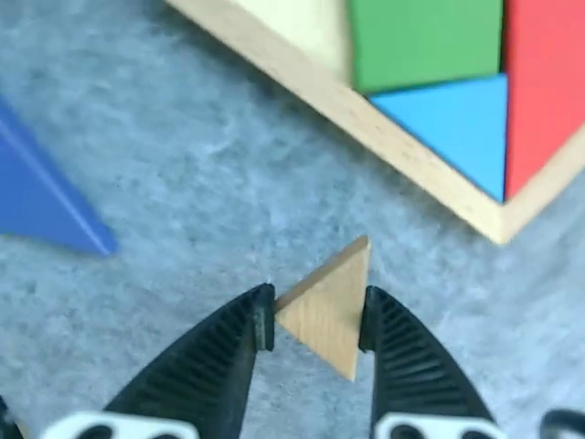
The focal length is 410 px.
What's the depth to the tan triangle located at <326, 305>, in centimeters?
I'd say 11 centimeters.
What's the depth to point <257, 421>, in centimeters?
I'd say 16 centimeters.
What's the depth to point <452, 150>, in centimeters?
I'd say 11 centimeters.
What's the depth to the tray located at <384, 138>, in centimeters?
I'd say 11 centimeters.
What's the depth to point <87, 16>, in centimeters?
I'd say 11 centimeters.
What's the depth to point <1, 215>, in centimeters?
I'd say 12 centimeters.
